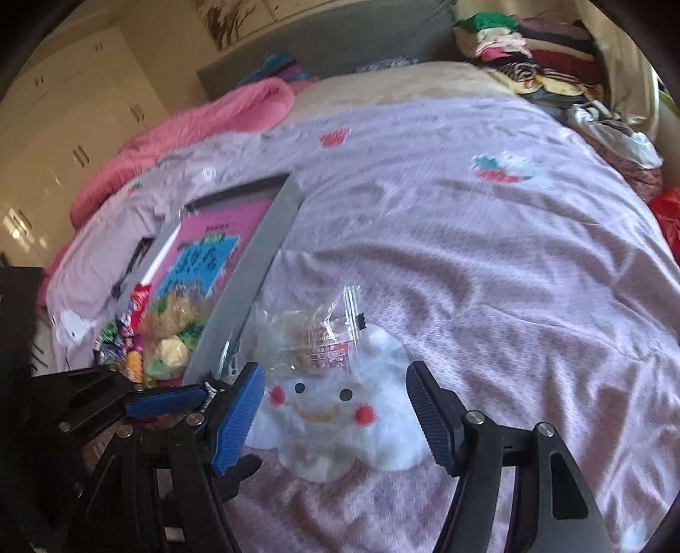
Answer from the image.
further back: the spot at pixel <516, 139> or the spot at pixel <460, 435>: the spot at pixel <516, 139>
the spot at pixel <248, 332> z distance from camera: 7.9 inches
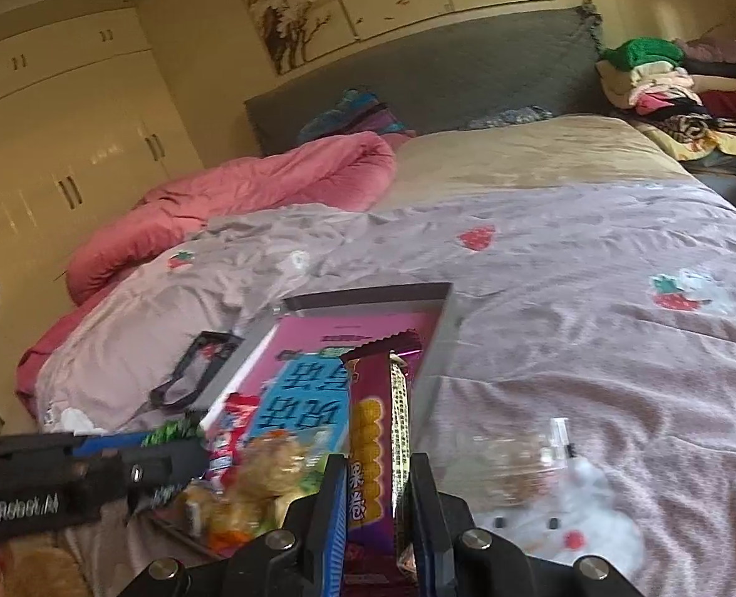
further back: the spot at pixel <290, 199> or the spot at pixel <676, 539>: the spot at pixel <290, 199>
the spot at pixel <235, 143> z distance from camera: 104.1 inches
